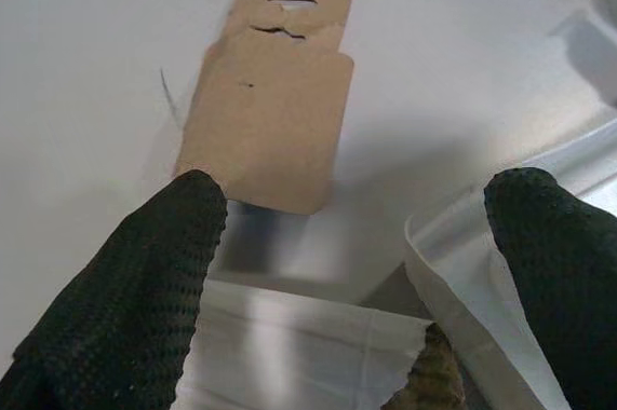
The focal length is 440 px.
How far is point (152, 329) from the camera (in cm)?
6.5
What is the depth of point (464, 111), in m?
0.16
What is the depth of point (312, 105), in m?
0.17
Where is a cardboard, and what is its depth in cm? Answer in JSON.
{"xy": [263, 127], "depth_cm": 16.5}
